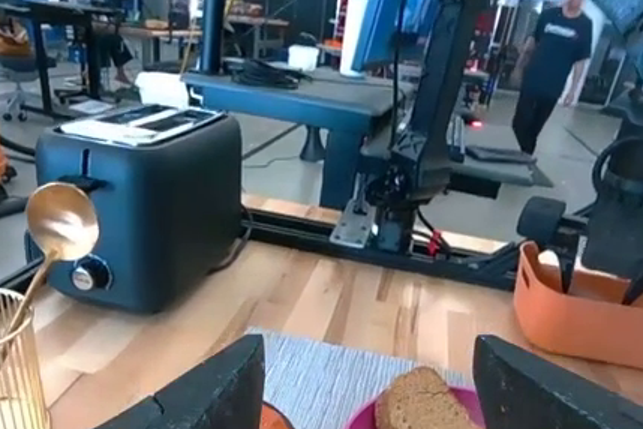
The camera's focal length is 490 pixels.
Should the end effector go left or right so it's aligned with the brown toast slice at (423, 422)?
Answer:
To reach the brown toast slice at (423, 422), the hand has to go right.
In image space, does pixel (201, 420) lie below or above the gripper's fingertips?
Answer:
Pixel (201, 420) appears below the gripper's fingertips in the picture.
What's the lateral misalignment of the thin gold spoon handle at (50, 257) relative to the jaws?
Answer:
Laterally, the thin gold spoon handle at (50, 257) lies away from the gripper tips by 19.3 cm to the left.
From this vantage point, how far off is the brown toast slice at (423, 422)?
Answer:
Measured from the camera, the brown toast slice at (423, 422) is 37.9 cm away.
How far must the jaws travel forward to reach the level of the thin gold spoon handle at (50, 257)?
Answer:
The thin gold spoon handle at (50, 257) lies ahead of the gripper tips, along the gripper axis, by 20.4 cm.
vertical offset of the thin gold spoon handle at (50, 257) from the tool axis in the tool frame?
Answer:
The up/down move of the end effector in its own frame that lines it up with the thin gold spoon handle at (50, 257) is 4.5 cm down.
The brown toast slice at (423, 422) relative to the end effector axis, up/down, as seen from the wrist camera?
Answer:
In the end effector frame, the vertical misalignment between the approach axis and the brown toast slice at (423, 422) is 18.6 cm down.
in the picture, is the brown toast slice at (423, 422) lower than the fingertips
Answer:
Yes.
